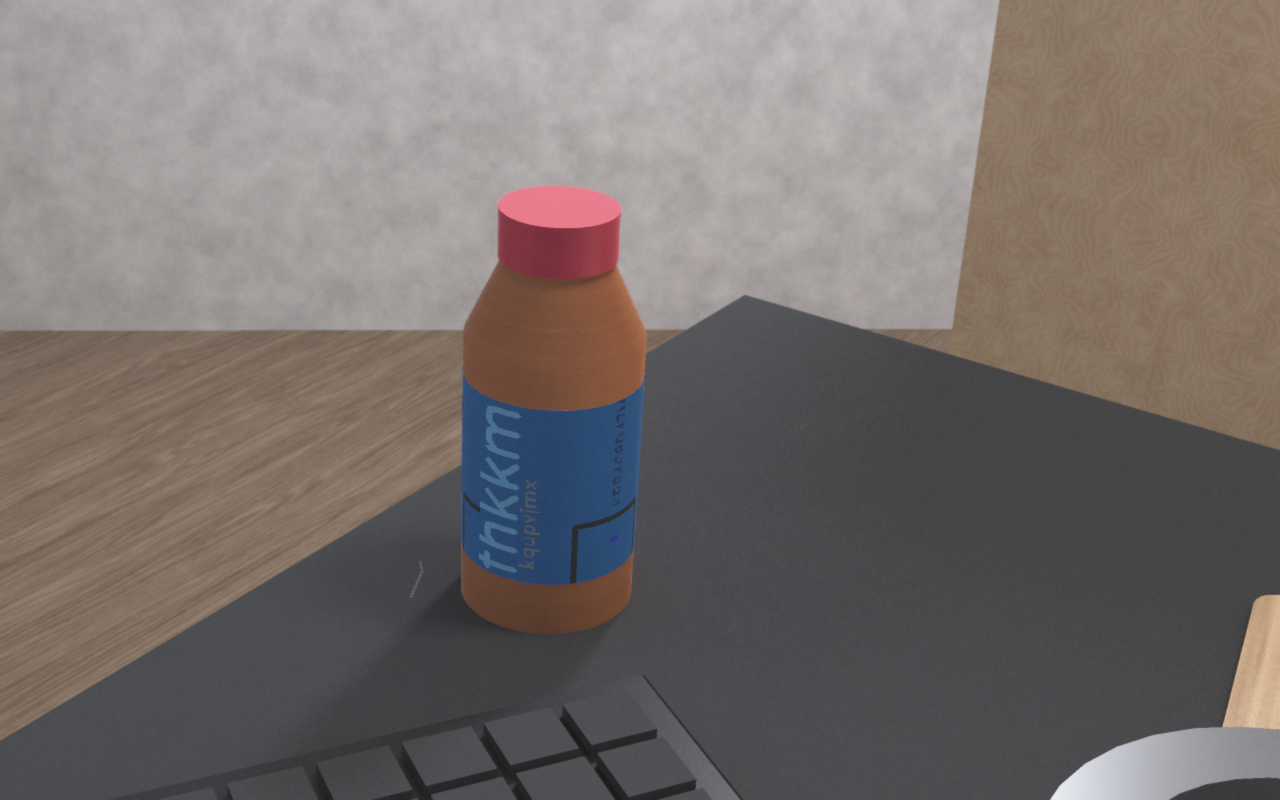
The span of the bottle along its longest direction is 115 millimetres.
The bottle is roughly 45 millimetres across.
